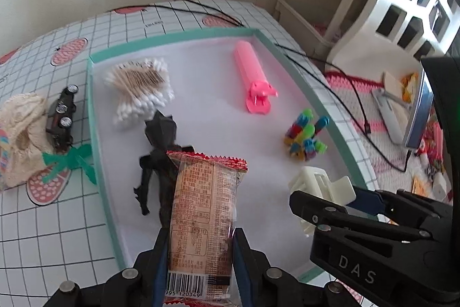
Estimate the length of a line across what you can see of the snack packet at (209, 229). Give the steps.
True span ≈ 3.3 cm
Endpoints: (170, 227), (232, 231)
Span in the image = √((232 − 170)² + (231 − 227)²) = 62 px
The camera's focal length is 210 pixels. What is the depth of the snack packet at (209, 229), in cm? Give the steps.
Depth = focal length × true span / span in the image = 210 × 3.3 / 62 = 11.2 cm
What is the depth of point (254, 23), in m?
0.288
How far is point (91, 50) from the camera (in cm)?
23.9
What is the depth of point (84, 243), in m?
0.156
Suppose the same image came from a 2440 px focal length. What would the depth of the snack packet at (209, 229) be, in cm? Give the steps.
Depth = focal length × true span / span in the image = 2440 × 3.3 / 62 = 129.9 cm
